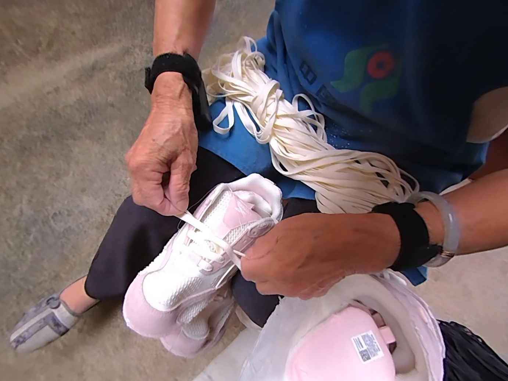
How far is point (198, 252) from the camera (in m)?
0.26
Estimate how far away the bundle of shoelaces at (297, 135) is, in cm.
31.6
